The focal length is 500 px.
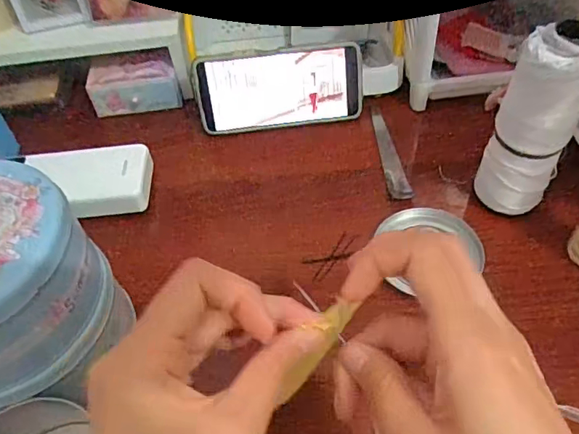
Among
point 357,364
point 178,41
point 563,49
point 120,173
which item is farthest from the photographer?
point 178,41

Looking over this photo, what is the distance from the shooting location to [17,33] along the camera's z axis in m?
0.52

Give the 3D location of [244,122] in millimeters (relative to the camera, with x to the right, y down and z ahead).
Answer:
(-47, -99, 527)

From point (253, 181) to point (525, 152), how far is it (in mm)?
260

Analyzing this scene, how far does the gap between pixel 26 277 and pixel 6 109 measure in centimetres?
35.8

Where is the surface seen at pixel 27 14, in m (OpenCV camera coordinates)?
(-0.267, -0.207, 0.518)

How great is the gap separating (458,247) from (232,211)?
330mm

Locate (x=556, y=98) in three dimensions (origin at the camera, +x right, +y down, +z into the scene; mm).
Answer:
(184, -82, 342)

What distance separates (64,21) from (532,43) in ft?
1.48

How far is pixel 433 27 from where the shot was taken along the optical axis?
47.6 centimetres

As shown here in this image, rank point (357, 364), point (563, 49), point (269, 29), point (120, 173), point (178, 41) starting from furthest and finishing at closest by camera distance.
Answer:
point (269, 29) > point (178, 41) > point (120, 173) > point (563, 49) > point (357, 364)

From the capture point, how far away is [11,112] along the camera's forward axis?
0.55 metres

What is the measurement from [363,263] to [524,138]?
0.24m

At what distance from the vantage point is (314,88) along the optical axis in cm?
51.2

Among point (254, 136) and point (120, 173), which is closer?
point (120, 173)

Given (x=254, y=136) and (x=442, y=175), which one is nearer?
(x=442, y=175)

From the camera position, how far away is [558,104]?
1.139ft

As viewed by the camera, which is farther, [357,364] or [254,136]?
[254,136]

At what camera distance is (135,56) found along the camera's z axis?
0.54 meters

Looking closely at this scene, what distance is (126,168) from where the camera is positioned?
0.46 meters

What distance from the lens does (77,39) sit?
0.53 m

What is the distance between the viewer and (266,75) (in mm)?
503
